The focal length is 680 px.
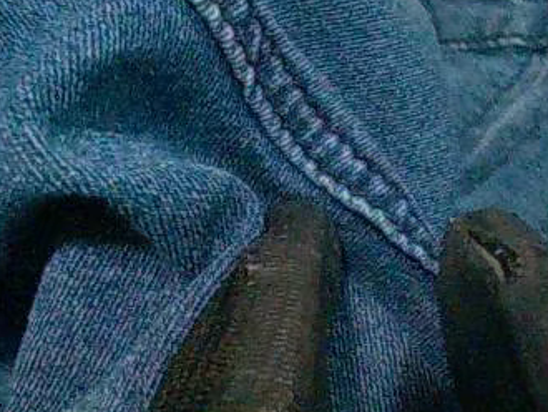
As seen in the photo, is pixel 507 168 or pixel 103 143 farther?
pixel 507 168

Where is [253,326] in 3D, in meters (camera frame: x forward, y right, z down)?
(0.069, -0.002, 0.012)

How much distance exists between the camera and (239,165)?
4.30 inches

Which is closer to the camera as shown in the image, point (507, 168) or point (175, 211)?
point (175, 211)

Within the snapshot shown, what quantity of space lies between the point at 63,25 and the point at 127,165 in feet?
0.072

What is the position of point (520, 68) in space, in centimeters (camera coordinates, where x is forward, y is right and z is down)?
(19.4, 7.3, -4.1)

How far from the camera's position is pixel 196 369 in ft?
0.216

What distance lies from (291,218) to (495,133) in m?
0.098

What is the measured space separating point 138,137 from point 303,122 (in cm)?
2.6

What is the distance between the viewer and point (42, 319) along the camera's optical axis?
0.097 m

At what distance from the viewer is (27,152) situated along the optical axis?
9.2 centimetres

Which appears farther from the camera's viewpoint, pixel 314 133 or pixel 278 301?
pixel 314 133

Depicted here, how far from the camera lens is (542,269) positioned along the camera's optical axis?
75mm

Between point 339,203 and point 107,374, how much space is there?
0.043 metres

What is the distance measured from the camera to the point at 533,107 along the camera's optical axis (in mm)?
178

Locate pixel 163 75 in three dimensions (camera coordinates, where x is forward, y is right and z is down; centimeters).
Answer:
(10.0, -1.6, -1.9)

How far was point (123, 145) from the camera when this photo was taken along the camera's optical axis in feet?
0.317

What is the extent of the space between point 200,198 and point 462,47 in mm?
147

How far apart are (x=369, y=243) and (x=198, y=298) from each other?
1.22 inches

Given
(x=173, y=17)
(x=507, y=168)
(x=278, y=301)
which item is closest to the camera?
(x=278, y=301)

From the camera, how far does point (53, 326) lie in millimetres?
96

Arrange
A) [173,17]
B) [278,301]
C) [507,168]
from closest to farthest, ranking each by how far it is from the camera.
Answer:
[278,301] < [173,17] < [507,168]

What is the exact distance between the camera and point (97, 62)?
95 millimetres
